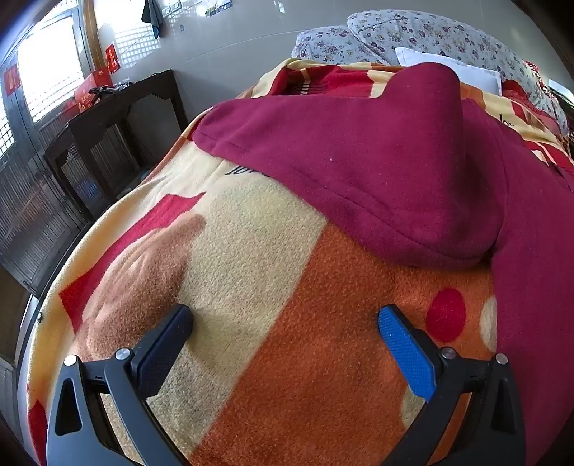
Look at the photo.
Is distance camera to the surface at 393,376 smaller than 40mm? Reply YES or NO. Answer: NO
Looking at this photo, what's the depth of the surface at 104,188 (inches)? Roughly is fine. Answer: About 34in
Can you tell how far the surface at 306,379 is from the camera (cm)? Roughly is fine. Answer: About 8cm
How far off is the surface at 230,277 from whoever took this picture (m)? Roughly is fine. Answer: About 0.11m
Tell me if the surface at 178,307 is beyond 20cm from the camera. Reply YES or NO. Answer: NO
